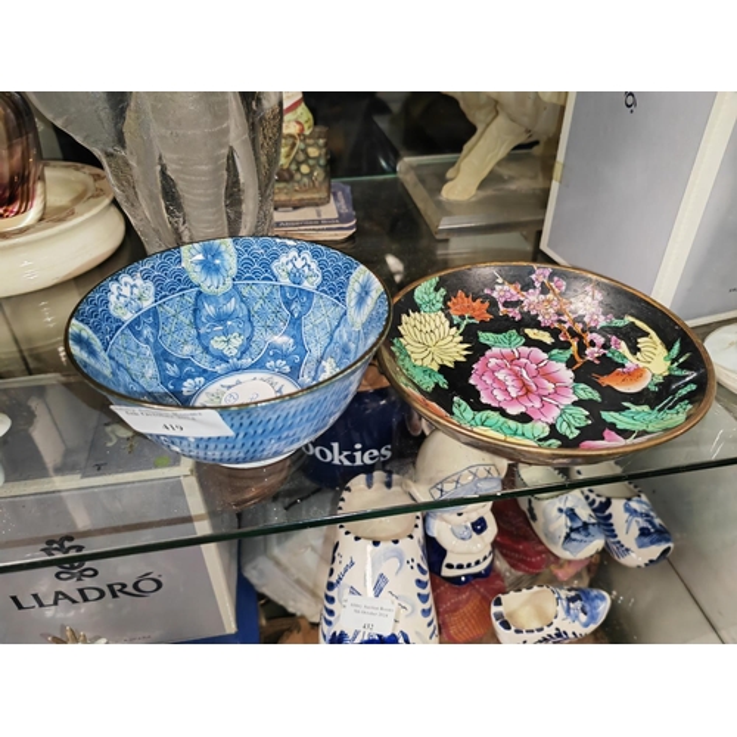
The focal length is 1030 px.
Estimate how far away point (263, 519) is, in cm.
58.7
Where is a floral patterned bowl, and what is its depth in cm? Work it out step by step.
Location: (544, 361)
Endpoints: (388, 338), (715, 388)
Apparent span = sqrt((715 - 388)^2 + (388 - 338)^2) = 331 px
True span: about 20.4 cm
Depth = focal length * true span / apparent span = 1030 * 20.4 / 331 = 63.5 cm
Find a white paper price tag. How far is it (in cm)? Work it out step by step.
Location: (176, 422)
Endpoints: (111, 409), (233, 432)
Apparent span = sqrt((233 - 111)^2 + (432 - 409)^2) = 124 px
True span: about 6.2 cm
Depth = focal length * true span / apparent span = 1030 * 6.2 / 124 = 51.5 cm
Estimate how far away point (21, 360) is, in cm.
67.2
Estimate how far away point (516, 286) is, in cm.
68.4
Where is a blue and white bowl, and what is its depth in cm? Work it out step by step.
Location: (230, 344)
Endpoints: (71, 358), (386, 329)
Apparent span = sqrt((386 - 71)^2 + (358 - 329)^2) = 316 px
True span: about 19.0 cm
Depth = focal length * true span / apparent span = 1030 * 19.0 / 316 = 61.9 cm
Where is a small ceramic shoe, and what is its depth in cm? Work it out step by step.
Location: (547, 613)
Endpoints: (491, 621), (609, 606)
Apparent span = sqrt((609 - 491)^2 + (621 - 606)^2) = 119 px
True span: about 8.3 cm
Depth = focal length * true span / apparent span = 1030 * 8.3 / 119 = 71.8 cm
